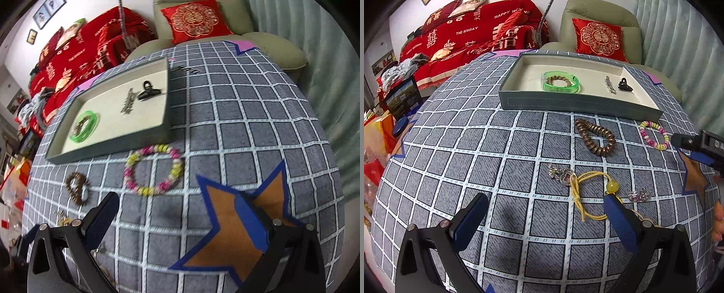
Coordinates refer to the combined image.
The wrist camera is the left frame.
Give me the range from the camera to the orange star at (224, 225).
a: 11.5 centimeters
b: 7.0 centimeters
c: 4.2 centimeters
d: 2.6 centimeters

a: 11.5 centimeters

How much distance lies between the tray at (112, 144) and the point at (156, 267), point to point?
a: 25.6 centimeters
b: 15.7 centimeters

b: 15.7 centimeters

Camera-to-tray at (112, 144) range?
a: 8.0 centimeters
b: 16.9 centimeters
c: 35.7 centimeters
d: 75.4 centimeters

b: 16.9 centimeters

Let me know the depth of the point at (193, 202).
a: 21.5 centimeters
b: 13.3 centimeters

b: 13.3 centimeters

What is the depth value of the point at (156, 267)?
a: 10.7 centimeters
b: 17.2 centimeters
c: 6.7 centimeters
d: 27.6 centimeters

a: 10.7 centimeters

Along the viewing direction, how far away is the point at (181, 97)?
a: 116.4 centimeters
b: 21.3 centimeters
c: 66.0 centimeters
d: 37.5 centimeters

b: 21.3 centimeters

